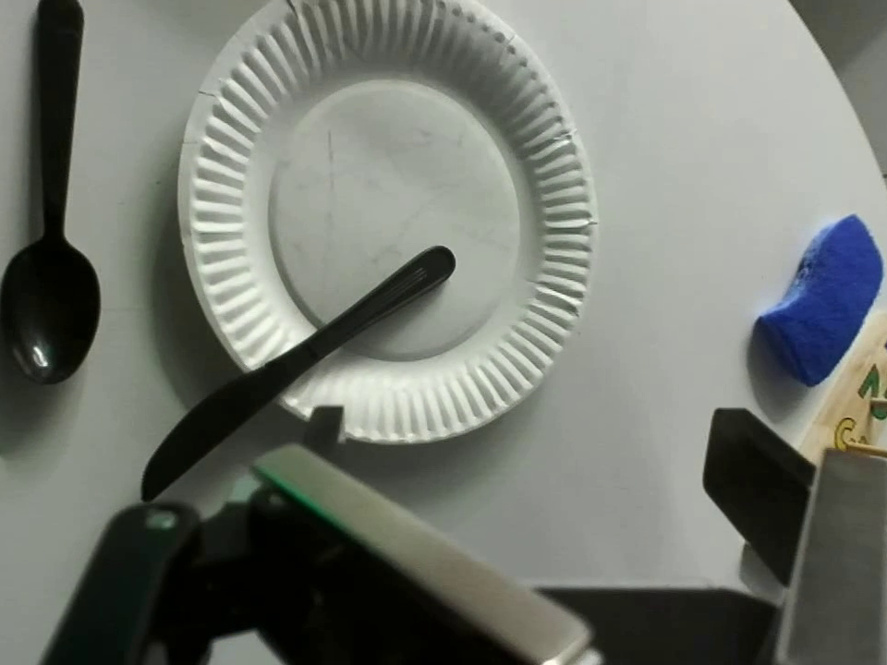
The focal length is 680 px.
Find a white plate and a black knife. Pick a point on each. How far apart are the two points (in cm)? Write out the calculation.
White plate: at (399, 166), depth: about 33.7 cm
Black knife: at (316, 352), depth: about 31.1 cm
Offset in the image plane: about 9.9 cm
Depth offset = 33.7 - 31.1 = 2.6 cm
Distance = sqrt(offset in the image plane^2 + depth offset^2) = sqrt(9.9^2 + 2.6^2) = 10.2 cm
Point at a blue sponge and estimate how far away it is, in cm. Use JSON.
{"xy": [822, 301], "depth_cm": 45.1}
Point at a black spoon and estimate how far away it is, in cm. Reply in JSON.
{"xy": [51, 304], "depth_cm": 26.8}
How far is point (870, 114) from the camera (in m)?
1.06
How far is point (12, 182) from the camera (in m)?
0.27
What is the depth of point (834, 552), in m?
0.09
